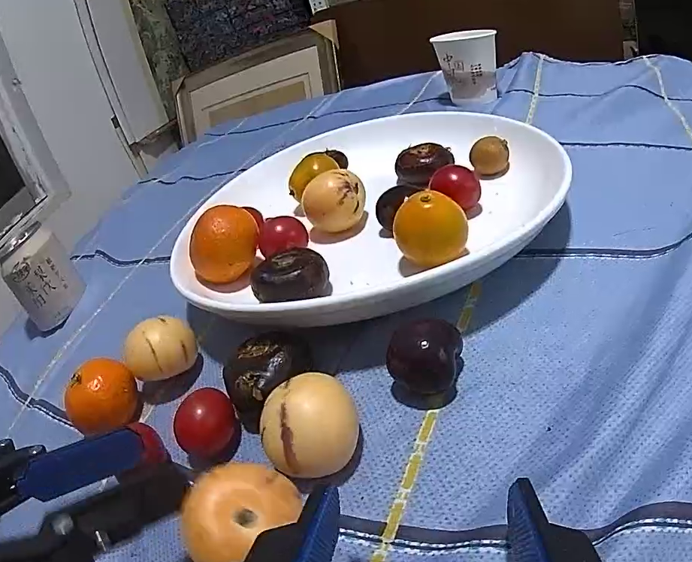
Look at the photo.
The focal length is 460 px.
Question: For my depth test, please say which of the surface at column 323, row 80 and the surface at column 145, row 464 is the farther object.
Answer: surface at column 323, row 80

Question: Which lies at a shorter distance from the camera: the surface at column 107, row 186 or the surface at column 474, row 387?
Answer: surface at column 474, row 387

Question: is the surface at column 403, row 283 closer than 0.088 meters to the camera
Answer: no

Question: Would you say the surface at column 303, row 442 sits under 0.1 meters away from the camera?
Answer: no

Question: Tell me how far into the scene the surface at column 310, row 448 sits, measured from the camera. Answer in m. Round it. Digits only.
Answer: 0.15

Question: Estimate how far the surface at column 403, row 283 lies from the surface at column 310, row 448 in the physical scene. Answer in m. Round it. Digits only.
Answer: 0.07

